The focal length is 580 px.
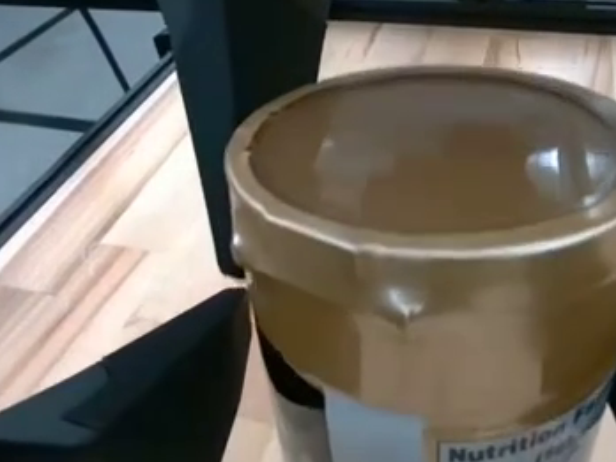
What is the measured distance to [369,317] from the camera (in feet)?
0.204

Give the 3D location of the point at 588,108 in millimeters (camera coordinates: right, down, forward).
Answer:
(42, -18, 81)

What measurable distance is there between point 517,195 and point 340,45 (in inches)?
15.96

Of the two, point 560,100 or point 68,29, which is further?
point 68,29

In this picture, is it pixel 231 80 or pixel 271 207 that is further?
pixel 231 80

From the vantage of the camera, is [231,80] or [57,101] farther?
[57,101]

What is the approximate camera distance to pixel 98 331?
275mm

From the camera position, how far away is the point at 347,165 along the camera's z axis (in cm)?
7.7

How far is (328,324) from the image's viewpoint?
0.217 ft

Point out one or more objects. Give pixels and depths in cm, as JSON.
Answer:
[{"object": "jar", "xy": [448, 252], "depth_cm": 5.6}]

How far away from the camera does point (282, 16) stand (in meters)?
0.104

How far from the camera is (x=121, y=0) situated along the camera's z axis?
21.58 inches

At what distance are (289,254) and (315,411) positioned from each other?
0.026m

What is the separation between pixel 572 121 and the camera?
79mm

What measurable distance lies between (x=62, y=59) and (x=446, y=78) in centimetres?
272.3

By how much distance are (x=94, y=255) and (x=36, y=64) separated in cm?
252.8

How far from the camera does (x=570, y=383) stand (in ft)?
0.219

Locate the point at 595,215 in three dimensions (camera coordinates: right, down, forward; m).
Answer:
(0.031, -0.002, 0.058)
